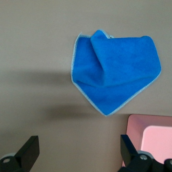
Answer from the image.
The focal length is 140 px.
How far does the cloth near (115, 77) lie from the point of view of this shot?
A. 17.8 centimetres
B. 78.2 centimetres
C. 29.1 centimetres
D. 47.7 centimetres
C. 29.1 centimetres
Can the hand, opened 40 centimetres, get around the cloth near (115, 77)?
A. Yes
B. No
A. Yes
